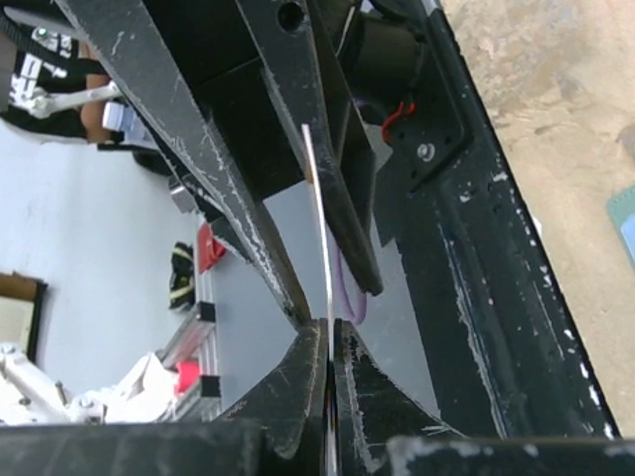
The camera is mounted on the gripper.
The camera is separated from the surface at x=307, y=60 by 6 inches.
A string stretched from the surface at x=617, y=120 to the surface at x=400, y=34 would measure 7 inches.
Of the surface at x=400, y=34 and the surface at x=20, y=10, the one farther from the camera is the surface at x=400, y=34.
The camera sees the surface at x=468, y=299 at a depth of 14 inches.
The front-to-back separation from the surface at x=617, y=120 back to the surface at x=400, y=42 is 5 inches.
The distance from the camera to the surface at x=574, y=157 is 12 inches.
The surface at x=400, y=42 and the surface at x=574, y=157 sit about 7 inches from each other.
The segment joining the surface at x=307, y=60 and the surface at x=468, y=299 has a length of 9 inches.
